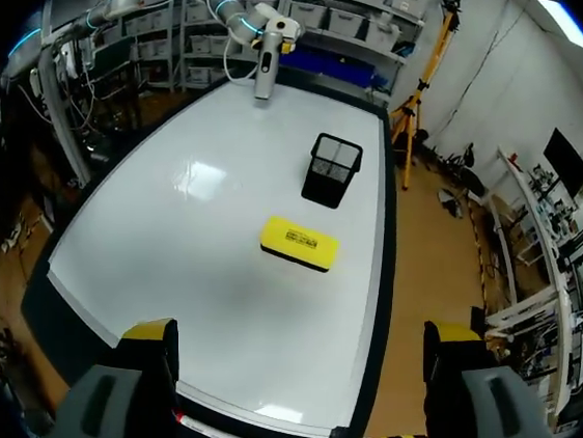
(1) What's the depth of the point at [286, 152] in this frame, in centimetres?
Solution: about 46.8 centimetres
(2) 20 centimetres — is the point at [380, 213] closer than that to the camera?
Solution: no
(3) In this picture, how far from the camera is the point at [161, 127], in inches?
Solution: about 18.8 inches
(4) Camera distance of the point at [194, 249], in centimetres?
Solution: about 30.4 centimetres
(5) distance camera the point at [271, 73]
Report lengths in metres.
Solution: about 0.455 metres
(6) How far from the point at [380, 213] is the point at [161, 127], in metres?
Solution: about 0.581 metres
